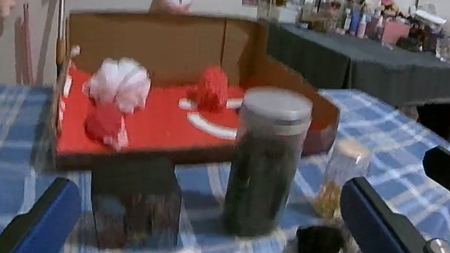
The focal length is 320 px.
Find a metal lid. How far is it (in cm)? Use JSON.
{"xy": [281, 107], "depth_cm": 23.8}
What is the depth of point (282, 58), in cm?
129.8
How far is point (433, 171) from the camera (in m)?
0.135
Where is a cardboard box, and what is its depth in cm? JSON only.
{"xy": [175, 47], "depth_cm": 56.3}
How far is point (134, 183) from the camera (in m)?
0.226
